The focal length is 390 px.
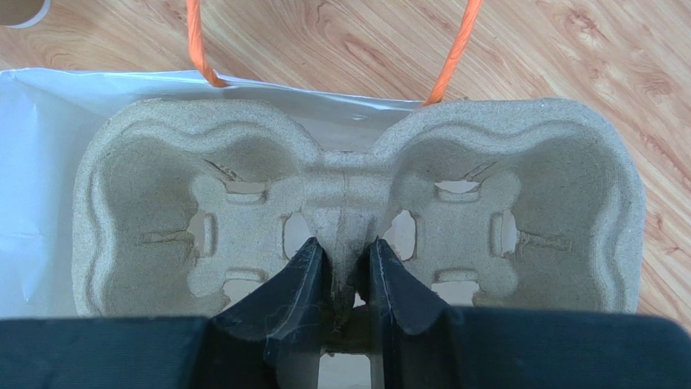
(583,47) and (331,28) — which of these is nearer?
(331,28)

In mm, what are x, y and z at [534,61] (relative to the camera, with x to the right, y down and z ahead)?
(209, -147, 435)

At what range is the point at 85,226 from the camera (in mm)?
144

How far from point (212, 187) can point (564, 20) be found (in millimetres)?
447

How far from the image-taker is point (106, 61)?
0.38 metres

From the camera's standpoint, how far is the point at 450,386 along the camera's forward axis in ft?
0.11

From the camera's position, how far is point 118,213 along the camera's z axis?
149 millimetres

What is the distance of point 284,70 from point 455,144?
11.88 inches

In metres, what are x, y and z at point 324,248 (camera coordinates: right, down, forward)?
(-0.007, 0.018, 0.130)

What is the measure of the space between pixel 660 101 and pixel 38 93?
2.085ft

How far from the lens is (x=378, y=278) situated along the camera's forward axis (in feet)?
0.33

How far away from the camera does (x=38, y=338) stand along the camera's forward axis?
0.03m

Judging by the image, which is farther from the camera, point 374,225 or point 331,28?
point 331,28

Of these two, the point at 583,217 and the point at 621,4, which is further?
the point at 621,4

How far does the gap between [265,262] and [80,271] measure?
7.0 centimetres

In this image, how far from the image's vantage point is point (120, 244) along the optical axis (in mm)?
150

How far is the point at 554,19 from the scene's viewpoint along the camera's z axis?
438 mm
